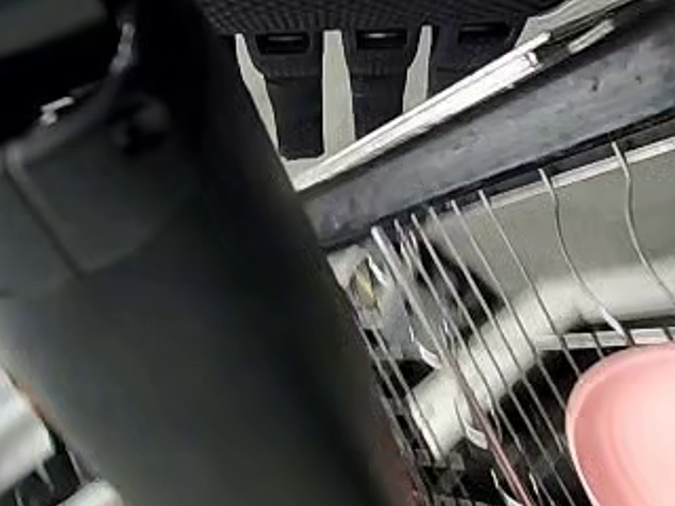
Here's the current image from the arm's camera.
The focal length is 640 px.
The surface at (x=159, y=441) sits sixty-two millimetres from the camera.
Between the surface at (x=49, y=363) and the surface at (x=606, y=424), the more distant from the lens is the surface at (x=606, y=424).
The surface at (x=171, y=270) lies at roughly fifty-four millimetres from the camera.
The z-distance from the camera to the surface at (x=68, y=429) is sixty-four millimetres.
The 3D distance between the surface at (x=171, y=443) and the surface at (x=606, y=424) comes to three hundred forty-six millimetres.
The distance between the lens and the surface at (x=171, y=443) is sixty-three millimetres.
